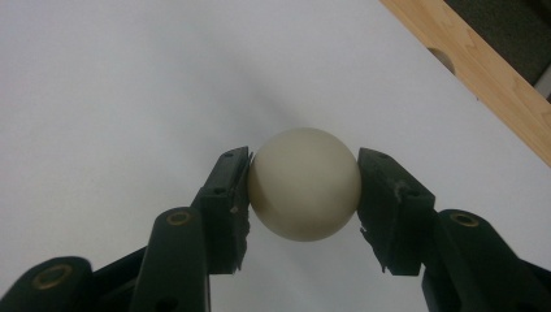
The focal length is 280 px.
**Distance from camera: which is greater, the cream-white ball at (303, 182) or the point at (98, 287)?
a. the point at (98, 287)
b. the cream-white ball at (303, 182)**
b

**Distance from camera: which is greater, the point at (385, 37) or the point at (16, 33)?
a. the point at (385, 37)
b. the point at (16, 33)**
a

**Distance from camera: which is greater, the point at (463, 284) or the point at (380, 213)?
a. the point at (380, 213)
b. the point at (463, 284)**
a

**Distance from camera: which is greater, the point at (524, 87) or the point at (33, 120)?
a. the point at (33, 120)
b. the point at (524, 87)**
b

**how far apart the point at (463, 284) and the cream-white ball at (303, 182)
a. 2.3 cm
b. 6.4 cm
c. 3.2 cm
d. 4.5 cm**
d

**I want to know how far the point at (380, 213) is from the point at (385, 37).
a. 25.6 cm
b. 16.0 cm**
a

